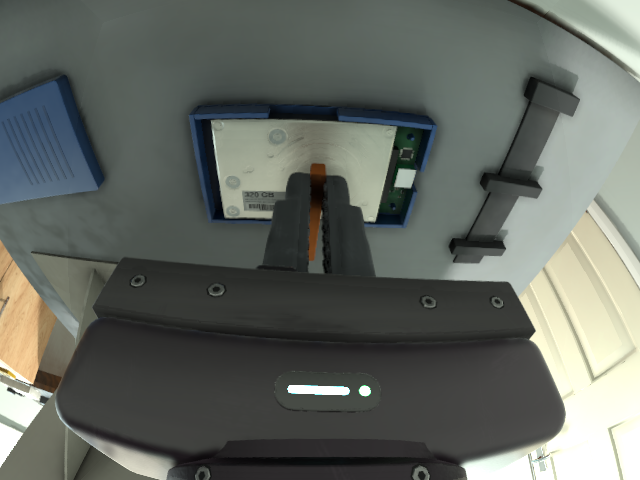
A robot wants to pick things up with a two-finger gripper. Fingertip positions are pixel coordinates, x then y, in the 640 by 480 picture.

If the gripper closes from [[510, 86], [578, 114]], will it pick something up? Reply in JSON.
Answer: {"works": true}

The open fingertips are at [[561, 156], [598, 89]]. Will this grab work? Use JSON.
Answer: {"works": false, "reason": "misses"}

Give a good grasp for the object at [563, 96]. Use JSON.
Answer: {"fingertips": [[540, 119], [559, 69]]}

